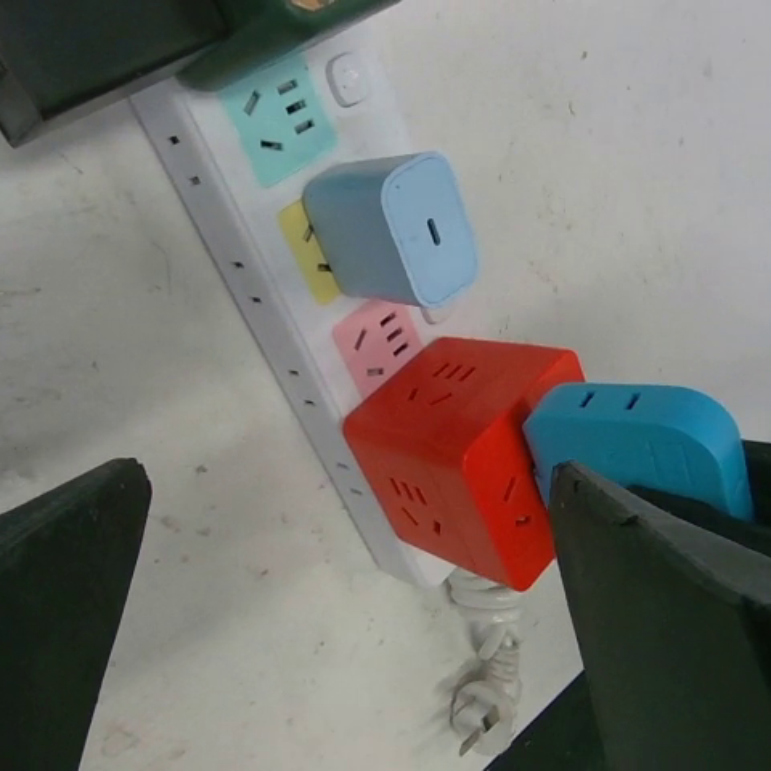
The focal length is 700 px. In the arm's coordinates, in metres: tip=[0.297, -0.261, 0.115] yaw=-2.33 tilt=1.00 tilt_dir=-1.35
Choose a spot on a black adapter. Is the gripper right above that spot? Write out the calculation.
Black adapter: pixel (53, 57)
Going straight down, the gripper lands at: (148, 418)
Offset right in the picture ≈ -0.044 m
Offset up in the picture ≈ 0.087 m
Picture right, in the arm's axes = (cos(yaw), sin(yaw)) = (cos(-2.33), sin(-2.33)) = (-0.688, -0.725)
Picture up, in the arm's axes = (-sin(yaw), cos(yaw)) = (0.725, -0.688)
Move = offset right × picture right + offset up × picture up = -0.044 × (-0.688, -0.725) + 0.087 × (0.725, -0.688) = (0.093, -0.028) m
Target = tip + move = (0.297, -0.261) + (0.093, -0.028) = (0.390, -0.289) m
Length of the move = √(0.093² + (-0.028)²) = 0.097 m
Lined up (within 0.02 m)? 0.097 ≥ 0.02, so no
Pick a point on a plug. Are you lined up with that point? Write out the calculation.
Plug: pixel (384, 204)
Going straight down, the gripper lands at: (148, 418)
Offset right in the picture ≈ 0.037 m
Offset up in the picture ≈ 0.064 m
Picture right, in the arm's axes = (cos(yaw), sin(yaw)) = (cos(-2.33), sin(-2.33)) = (-0.688, -0.725)
Picture up, in the arm's axes = (-sin(yaw), cos(yaw)) = (0.725, -0.688)
Move = offset right × picture right + offset up × picture up = 0.037 × (-0.688, -0.725) + 0.064 × (0.725, -0.688) = (0.021, -0.071) m
Target = tip + move = (0.297, -0.261) + (0.021, -0.071) = (0.318, -0.332) m
Length of the move = √(0.021² + (-0.071)²) = 0.074 m
Lined up (within 0.02 m)? 0.074 ≥ 0.02, so no
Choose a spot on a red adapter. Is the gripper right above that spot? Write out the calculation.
Red adapter: pixel (436, 426)
Going straight down, the gripper lands at: (148, 418)
Offset right in the picture ≈ 0.060 m
Offset up in the picture ≈ 0.001 m
Picture right, in the arm's axes = (cos(yaw), sin(yaw)) = (cos(-2.33), sin(-2.33)) = (-0.688, -0.725)
Picture up, in the arm's axes = (-sin(yaw), cos(yaw)) = (0.725, -0.688)
Move = offset right × picture right + offset up × picture up = 0.060 × (-0.688, -0.725) + 0.001 × (0.725, -0.688) = (-0.041, -0.044) m
Target = tip + move = (0.297, -0.261) + (-0.041, -0.044) = (0.256, -0.305) m
Length of the move = √((-0.041)² + (-0.044)²) = 0.060 m
Lined up (within 0.02 m)? 0.060 ≥ 0.02, so no
